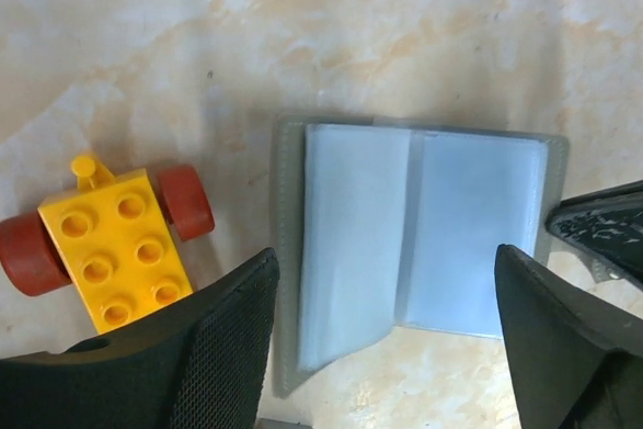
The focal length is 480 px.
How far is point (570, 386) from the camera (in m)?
0.089
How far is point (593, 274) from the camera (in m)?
0.307
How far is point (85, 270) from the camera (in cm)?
15.0
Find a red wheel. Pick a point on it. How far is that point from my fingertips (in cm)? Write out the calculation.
Where the fingertips would meet: at (390, 257), depth ≈ 14.9 cm
Red wheel: at (32, 266), depth ≈ 14.4 cm
Ahead = object depth - fingertip depth = 14.4 - 14.9 = -0.5 cm
Right of the fingertips ≈ -11.0 cm
Down from the fingertips ≈ 0.2 cm
Distance = √(ahead² + right² + down²) = √((-0.5)² + (-11.0)² + 0.2²) = 11.0 cm
